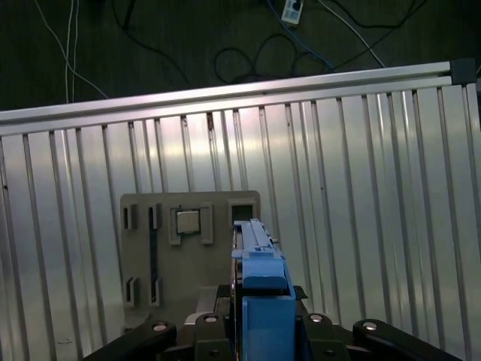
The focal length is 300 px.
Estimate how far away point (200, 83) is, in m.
1.275
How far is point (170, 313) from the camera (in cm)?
44.5
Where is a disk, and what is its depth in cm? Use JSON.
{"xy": [260, 277], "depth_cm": 12.0}
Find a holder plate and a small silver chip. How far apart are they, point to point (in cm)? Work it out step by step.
Holder plate: pixel (187, 255), depth ≈ 44.4 cm
Small silver chip: pixel (187, 220), depth ≈ 43.3 cm
Difference across the image ≈ 5.3 cm
Depth difference = 44.4 − 43.3 = 1.1 cm
Straight-line distance = √(difference across the image² + depth difference²) = √(5.3² + 1.1²) = 5.4 cm
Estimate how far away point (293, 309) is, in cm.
11.6
